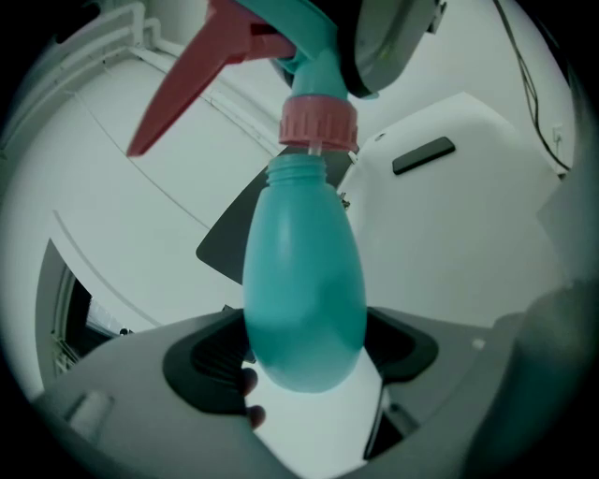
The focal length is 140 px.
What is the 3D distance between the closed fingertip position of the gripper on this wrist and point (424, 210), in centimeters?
24.8

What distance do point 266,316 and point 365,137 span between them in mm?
958

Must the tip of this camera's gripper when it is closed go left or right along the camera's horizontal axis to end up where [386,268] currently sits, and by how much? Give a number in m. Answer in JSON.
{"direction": "right", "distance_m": 0.127}

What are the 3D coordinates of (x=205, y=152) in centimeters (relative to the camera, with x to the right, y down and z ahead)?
(-43.0, -38.6, 50.5)

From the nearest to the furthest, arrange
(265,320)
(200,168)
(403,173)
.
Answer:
(265,320)
(403,173)
(200,168)

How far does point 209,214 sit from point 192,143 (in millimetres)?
355

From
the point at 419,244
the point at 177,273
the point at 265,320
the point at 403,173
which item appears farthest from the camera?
the point at 177,273

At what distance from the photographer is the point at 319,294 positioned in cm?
5.1

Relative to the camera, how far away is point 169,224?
424 mm

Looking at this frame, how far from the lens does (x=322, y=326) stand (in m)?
0.051

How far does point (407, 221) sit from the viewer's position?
0.219m

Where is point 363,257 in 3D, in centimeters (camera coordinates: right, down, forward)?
(11.8, 3.6, 25.3)

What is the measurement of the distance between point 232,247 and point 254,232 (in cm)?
31.4

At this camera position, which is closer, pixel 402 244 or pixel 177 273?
pixel 402 244

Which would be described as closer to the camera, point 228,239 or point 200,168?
point 228,239

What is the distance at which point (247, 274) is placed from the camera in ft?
0.201

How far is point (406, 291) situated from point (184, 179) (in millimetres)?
762

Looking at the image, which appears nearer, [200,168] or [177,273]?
[177,273]

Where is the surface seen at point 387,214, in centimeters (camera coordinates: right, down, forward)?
(18.1, -5.0, 26.6)

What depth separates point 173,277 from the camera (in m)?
0.415

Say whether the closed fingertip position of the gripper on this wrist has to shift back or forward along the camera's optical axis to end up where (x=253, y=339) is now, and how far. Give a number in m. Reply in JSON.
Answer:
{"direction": "back", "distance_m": 0.050}

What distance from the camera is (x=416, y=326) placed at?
0.042 m

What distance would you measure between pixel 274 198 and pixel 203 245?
330 mm

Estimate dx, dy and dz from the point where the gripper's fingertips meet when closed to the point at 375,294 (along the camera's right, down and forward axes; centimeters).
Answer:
(10.4, 3.0, 8.0)

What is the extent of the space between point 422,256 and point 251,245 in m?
0.224

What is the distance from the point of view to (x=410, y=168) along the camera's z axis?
0.277 metres

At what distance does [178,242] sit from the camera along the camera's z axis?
43.8cm
